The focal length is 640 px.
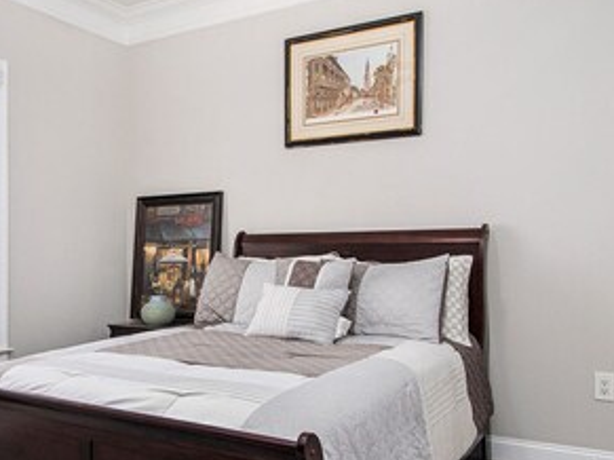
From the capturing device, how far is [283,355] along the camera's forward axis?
2552 mm

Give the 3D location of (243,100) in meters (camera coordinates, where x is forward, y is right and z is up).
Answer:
(4.21, -0.43, 0.83)

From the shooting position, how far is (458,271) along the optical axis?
10.7 feet

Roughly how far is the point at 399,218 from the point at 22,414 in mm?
2372

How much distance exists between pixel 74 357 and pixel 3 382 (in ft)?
1.10

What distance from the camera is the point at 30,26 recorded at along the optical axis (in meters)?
3.83

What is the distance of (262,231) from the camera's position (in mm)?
4076

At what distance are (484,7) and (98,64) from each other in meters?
2.47

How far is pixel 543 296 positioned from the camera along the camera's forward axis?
3.37 m

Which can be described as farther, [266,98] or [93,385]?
[266,98]

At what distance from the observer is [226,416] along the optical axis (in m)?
1.67

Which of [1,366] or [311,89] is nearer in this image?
[1,366]

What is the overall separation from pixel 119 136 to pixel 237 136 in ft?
3.10

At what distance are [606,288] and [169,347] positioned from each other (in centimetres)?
209

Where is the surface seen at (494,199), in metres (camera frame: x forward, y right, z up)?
(3.50, 0.95, 0.14)

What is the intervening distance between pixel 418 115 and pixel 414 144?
158mm

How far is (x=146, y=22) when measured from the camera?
456 cm

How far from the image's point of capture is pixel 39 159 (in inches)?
150

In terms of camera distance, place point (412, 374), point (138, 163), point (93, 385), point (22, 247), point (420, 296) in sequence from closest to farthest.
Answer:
point (93, 385) < point (412, 374) < point (420, 296) < point (22, 247) < point (138, 163)

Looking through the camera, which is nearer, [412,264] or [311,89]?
[412,264]

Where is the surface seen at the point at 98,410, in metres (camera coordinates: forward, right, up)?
(1.75, -0.61, -0.53)

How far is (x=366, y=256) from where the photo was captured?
3.63 m

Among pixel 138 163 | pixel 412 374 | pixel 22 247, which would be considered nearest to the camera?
pixel 412 374
